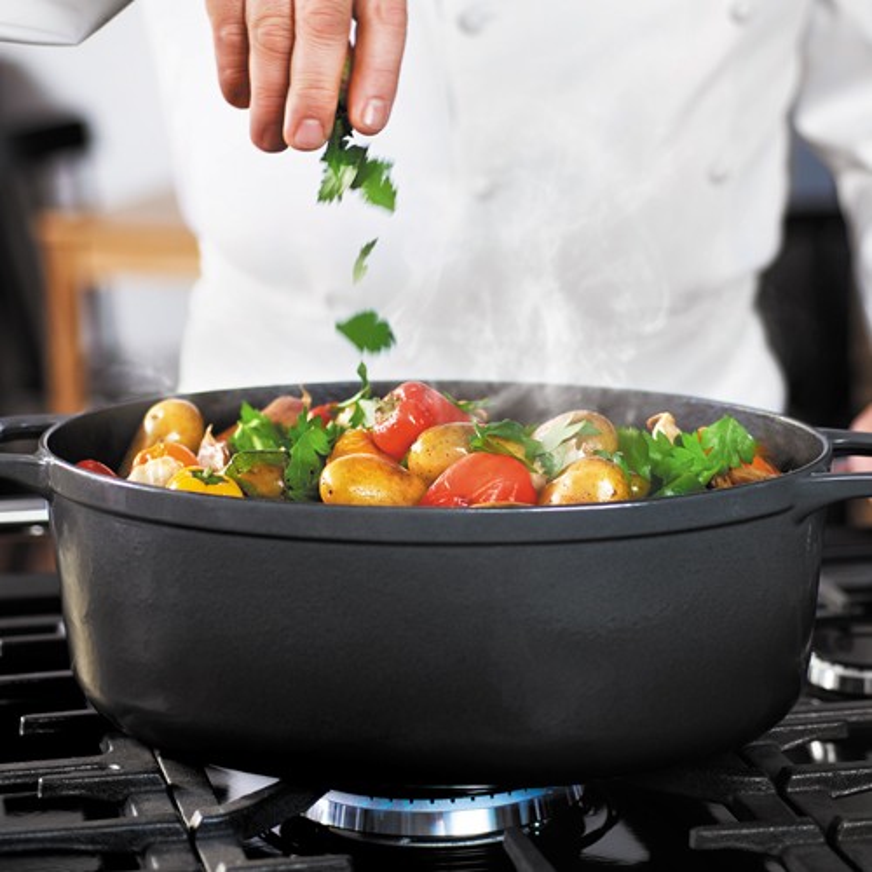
Is the yellow potato at (x=370, y=482) more distant from the camera than 0.4 m?
[A] Yes
[B] No
A
Please report the distance between the lens and the pot rim.
[A] 0.453 m
[B] 0.244 m
[C] 0.839 m
C
Estimate the camera's range to the red cherry tomato at (x=482, y=482).
[A] 1.863 m
[B] 0.485 m
[C] 0.951 m
[D] 0.247 m
C
How far into the scene is the surface at (x=557, y=715), counting from the camera?
[A] 0.519 m
[B] 0.870 m
[C] 0.310 m
B
Which has the lower depth value, the surface at (x=243, y=6) or the surface at (x=222, y=527)?
[A] the surface at (x=222, y=527)
[B] the surface at (x=243, y=6)
A
Distance from the red cherry tomato at (x=482, y=482) to the pot rim at (x=429, y=520)?
[A] 0.114 m
[B] 0.043 m
[C] 0.070 m
A
what is distance of the surface at (x=414, y=721) to the camera
[A] 1.806 m
[B] 0.868 m
B
